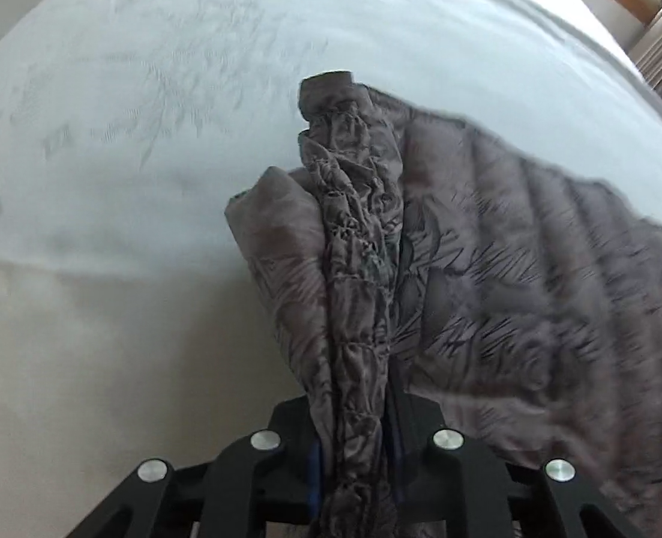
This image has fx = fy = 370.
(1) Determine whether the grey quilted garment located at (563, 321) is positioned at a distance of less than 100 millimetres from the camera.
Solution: no
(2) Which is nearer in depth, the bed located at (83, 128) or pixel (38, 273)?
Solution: pixel (38, 273)
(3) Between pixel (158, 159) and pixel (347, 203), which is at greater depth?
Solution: pixel (158, 159)
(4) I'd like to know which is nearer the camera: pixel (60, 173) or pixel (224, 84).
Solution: pixel (60, 173)
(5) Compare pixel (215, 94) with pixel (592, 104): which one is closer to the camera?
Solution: pixel (215, 94)
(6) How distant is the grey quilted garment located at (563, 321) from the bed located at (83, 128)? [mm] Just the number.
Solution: 326
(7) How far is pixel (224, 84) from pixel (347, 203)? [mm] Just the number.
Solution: 160
